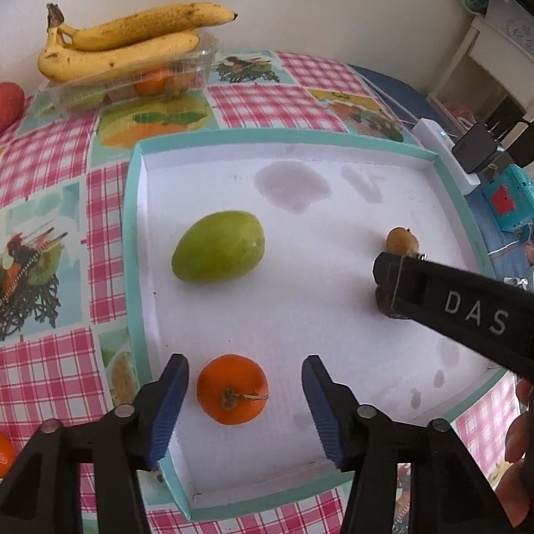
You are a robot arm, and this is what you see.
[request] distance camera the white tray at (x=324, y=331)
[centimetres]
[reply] 15.7 centimetres.
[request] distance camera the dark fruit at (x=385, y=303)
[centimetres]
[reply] 14.9 centimetres.
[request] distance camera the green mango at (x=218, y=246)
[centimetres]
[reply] 12.8 centimetres.
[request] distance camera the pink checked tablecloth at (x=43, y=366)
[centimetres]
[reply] 13.1 centimetres.
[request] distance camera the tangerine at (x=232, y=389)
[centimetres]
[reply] 11.3 centimetres.
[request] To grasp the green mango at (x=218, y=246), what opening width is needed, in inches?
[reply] 1.9 inches.
